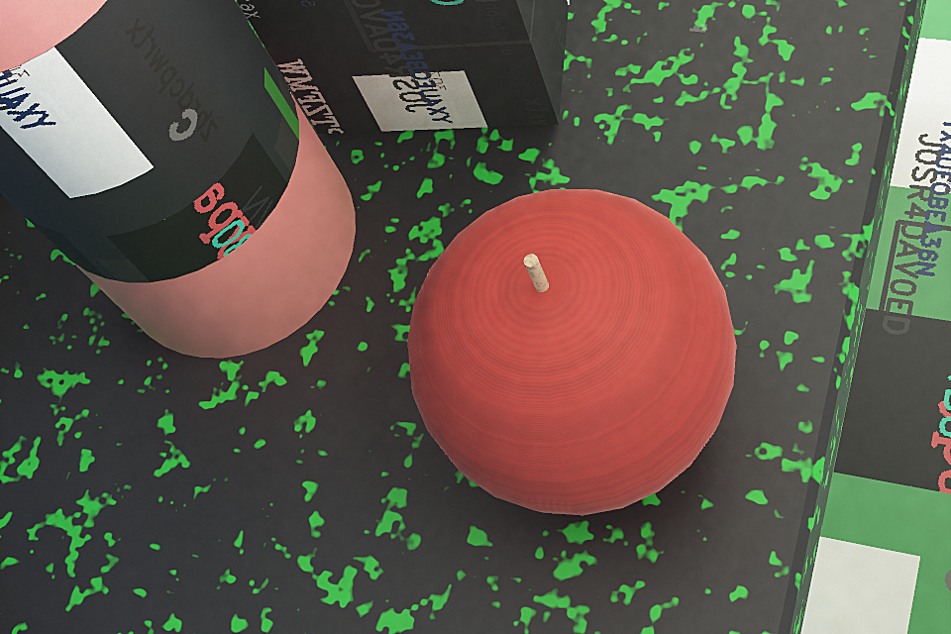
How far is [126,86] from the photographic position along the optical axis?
0.864 ft

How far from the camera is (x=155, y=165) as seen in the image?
282 mm

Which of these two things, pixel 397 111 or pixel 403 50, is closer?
pixel 403 50

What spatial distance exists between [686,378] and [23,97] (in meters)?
0.12

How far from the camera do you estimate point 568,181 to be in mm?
349

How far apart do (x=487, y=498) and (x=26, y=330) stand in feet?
0.41

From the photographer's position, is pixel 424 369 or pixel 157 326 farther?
pixel 157 326

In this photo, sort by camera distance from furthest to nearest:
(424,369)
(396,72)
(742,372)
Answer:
(396,72)
(742,372)
(424,369)

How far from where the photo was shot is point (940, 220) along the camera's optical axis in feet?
3.39

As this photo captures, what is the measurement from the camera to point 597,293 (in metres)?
0.27

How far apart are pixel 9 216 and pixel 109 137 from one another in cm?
12.4

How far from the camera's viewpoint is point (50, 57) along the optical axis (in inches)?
9.80

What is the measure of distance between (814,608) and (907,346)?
7.34 inches

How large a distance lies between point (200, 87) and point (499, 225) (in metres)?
0.06

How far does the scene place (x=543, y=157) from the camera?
1.158 feet

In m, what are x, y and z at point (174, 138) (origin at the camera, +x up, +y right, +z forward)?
(0.033, -0.055, 0.280)

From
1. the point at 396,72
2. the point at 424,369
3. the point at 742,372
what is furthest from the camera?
the point at 396,72

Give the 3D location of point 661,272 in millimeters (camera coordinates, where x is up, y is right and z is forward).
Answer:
(8, 34, 275)

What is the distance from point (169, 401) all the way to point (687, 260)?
0.432 ft

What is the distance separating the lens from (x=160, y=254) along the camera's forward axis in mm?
305

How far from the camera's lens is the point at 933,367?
99.1 centimetres

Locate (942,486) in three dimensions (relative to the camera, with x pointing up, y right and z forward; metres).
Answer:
(-0.107, 0.293, 0.958)

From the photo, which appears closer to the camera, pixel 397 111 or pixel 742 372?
pixel 742 372
